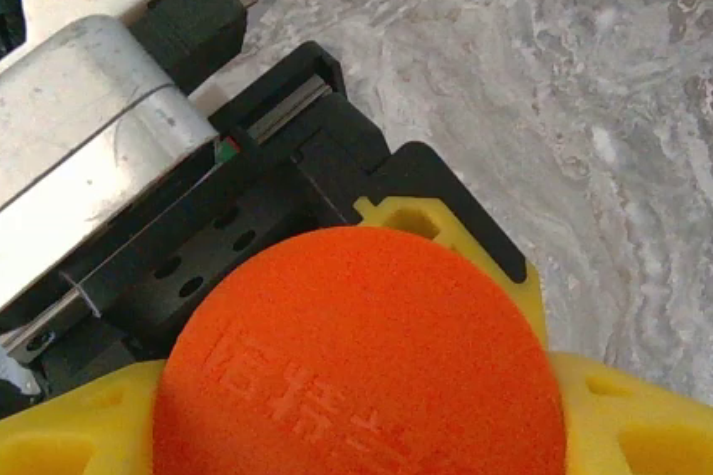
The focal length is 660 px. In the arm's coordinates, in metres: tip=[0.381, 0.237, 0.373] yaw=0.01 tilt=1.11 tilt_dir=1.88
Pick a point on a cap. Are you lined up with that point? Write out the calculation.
Cap: pixel (361, 395)
Spot straight below the gripper: (353, 398)
Offset right in the image: about 0.010 m
Offset up in the image: about -0.004 m
Image right, in the arm's axes = (cos(yaw), sin(yaw)) = (cos(0.01), sin(0.01)) = (1.000, 0.010)
Image up, in the arm's axes = (-sin(yaw), cos(yaw)) = (-0.010, 1.000)
Move = offset right * image right + offset up * image up = 0.010 * (1.000, 0.010) + (-0.004) * (-0.010, 1.000) = (0.010, -0.004) m
Goal = tip + move = (0.381, 0.237) + (0.010, -0.004) = (0.391, 0.233) m
Distance to move = sqrt(0.010^2 + (-0.004)^2) = 0.011 m
Lined up (within 0.02 m)? 0.011 < 0.02, so yes
